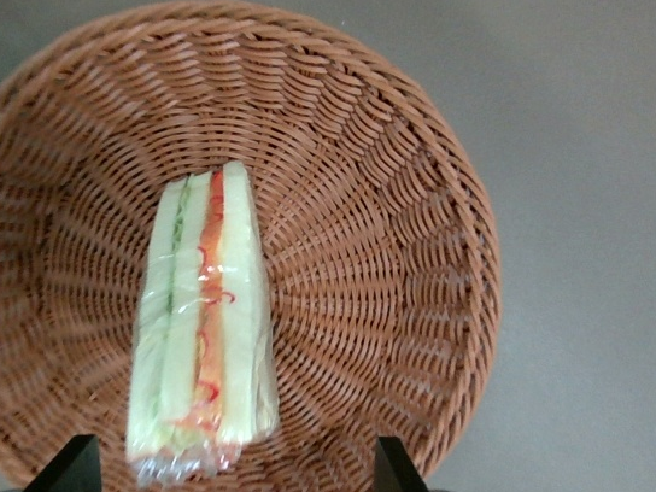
[request] Check whether the sandwich lies right of the TCP. (Y/N)
[reply] N
[request] Check whether the basket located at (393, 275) lies right of the TCP. (Y/N)
[reply] Y
[request] Is the basket beyond where the jaws end up after a 0.3 m advance along their pointing direction? (Y/N)
[reply] N
[request] How far in front of the tool tip does the sandwich sit along the tool axis, ignoring sideways offset? Reply in plain English.
[reply] Roughly 0.033 m ahead of the tips.
[request] vertical offset of the sandwich from the tool axis in the gripper's frame? Reply in plain English.
[reply] Nudge it 0.035 m up.
